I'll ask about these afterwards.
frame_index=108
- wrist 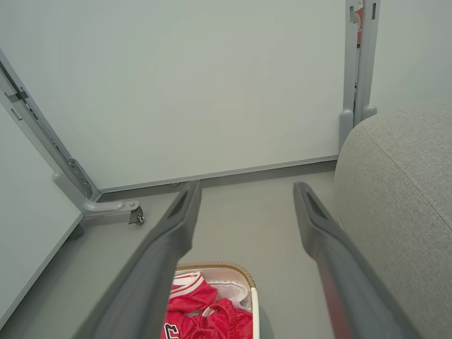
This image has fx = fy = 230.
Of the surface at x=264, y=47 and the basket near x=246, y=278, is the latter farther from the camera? no
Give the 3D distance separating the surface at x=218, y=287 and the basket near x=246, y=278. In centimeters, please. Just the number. 9.0
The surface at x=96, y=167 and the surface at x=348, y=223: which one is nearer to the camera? surface at x=348, y=223
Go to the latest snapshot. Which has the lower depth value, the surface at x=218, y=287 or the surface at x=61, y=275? surface at x=218, y=287
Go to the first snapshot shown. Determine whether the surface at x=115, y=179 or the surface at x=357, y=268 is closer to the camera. surface at x=357, y=268
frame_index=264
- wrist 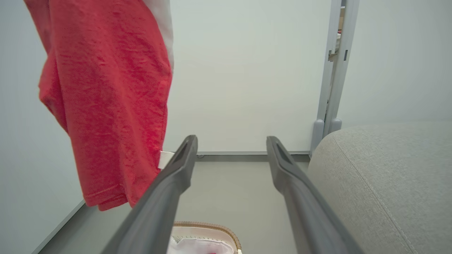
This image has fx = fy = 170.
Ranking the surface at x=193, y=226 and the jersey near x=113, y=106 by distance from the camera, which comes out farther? surface at x=193, y=226
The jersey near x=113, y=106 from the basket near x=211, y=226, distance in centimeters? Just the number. 40.7
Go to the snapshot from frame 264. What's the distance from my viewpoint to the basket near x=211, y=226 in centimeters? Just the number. 44.6
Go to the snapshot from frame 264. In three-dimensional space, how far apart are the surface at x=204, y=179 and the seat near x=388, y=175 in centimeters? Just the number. 66.8
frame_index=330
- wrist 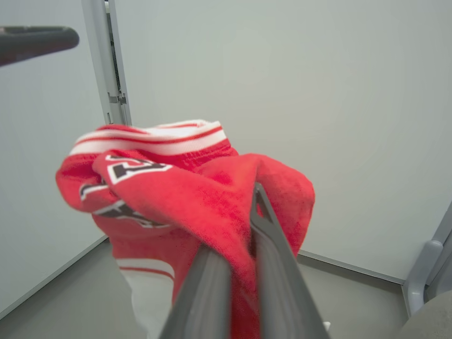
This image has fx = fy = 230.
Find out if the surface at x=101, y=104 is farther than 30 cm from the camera yes
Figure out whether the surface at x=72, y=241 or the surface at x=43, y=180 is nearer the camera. surface at x=43, y=180
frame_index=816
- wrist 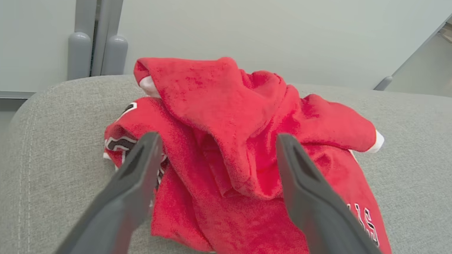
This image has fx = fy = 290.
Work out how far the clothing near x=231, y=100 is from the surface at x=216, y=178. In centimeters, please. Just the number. 4.9
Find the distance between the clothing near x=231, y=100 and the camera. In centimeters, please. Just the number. 17.5
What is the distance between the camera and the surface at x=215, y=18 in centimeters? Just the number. 60.9
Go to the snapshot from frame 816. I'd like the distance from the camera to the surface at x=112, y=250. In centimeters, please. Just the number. 6.8
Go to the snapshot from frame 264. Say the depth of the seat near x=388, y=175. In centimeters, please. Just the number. 28.5
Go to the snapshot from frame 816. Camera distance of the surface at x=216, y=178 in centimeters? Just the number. 18.3
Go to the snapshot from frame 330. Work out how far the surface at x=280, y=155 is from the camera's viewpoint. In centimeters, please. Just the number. 63.8
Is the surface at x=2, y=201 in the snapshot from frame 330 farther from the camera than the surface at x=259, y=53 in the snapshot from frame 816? no
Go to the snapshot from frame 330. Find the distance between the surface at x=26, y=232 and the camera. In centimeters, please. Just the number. 56.5
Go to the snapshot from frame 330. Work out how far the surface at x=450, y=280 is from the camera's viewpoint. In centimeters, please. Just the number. 55.3
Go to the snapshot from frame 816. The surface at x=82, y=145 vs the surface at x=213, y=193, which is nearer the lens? surface at x=213, y=193
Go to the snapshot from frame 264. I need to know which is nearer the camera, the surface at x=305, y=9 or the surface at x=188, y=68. surface at x=305, y=9
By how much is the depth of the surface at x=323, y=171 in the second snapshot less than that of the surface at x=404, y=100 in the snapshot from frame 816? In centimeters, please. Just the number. 18.8
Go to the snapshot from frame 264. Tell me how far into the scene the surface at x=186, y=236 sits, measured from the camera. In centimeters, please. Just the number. 47.0
